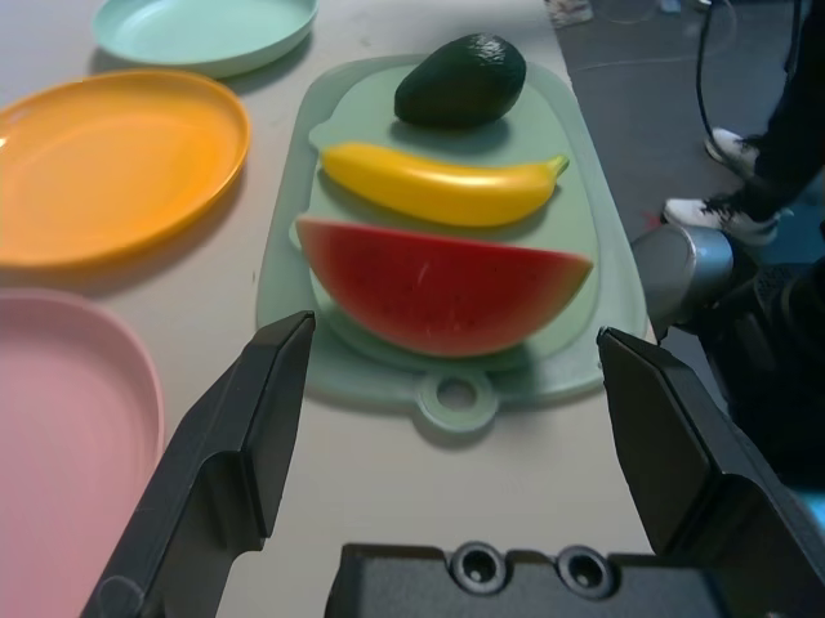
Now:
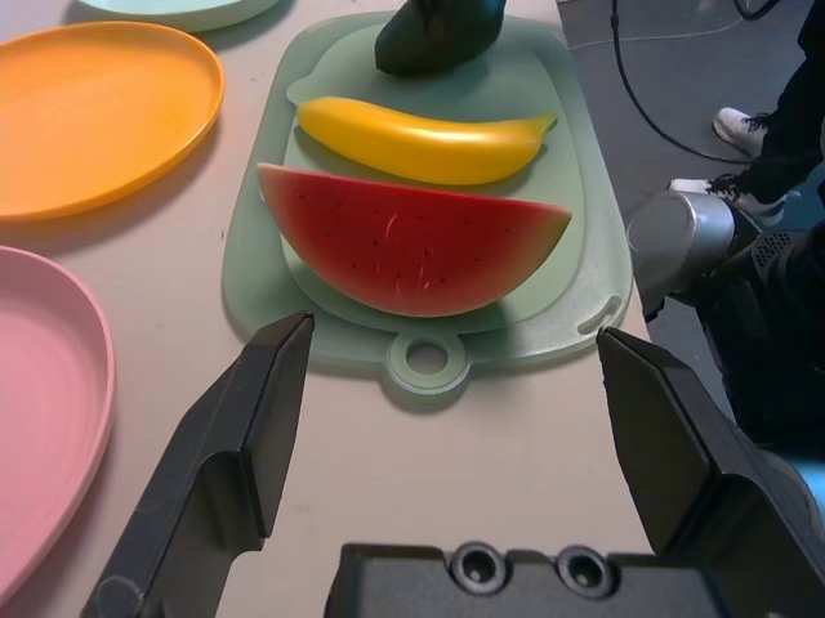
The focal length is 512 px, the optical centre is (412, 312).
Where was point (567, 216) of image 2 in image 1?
[589, 265]
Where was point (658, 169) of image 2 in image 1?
[655, 189]
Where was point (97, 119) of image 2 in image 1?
[128, 165]
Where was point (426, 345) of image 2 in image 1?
[455, 383]
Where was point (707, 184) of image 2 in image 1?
[701, 204]
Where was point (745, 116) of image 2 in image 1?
[737, 137]
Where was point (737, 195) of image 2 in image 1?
[732, 214]
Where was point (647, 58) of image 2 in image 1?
[641, 82]
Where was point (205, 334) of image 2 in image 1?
hidden
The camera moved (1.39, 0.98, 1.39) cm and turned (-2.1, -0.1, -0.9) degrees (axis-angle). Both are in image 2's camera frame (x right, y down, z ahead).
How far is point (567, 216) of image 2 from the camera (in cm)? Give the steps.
In image 1: (589, 265)
Lens distortion: small
Corrected for the turn = (589, 265) rotated by (2.1, 0.1, 0.9) degrees = (592, 249)
Disparity in y = 249 − 216 = 33 px
Pixels from centre = 249 − 312 = -63 px
Depth = (focal length × move down − pixels from centre × move ahead) / disparity = (512 × 0.98 − (-63) × 1.39) / 33 = (501.76 − (-87.57)) / 33 = 589.33 / 33 = 17.9 cm
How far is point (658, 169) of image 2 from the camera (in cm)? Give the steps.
In image 1: (655, 189)
Lens distortion: small
Corrected for the turn = (655, 189) rotated by (2.1, 0.1, 0.9) degrees = (660, 173)
Disparity in y = 173 − 169 = 4 px, too small to triangulate
Estimated depth ≈ 155.3 cm
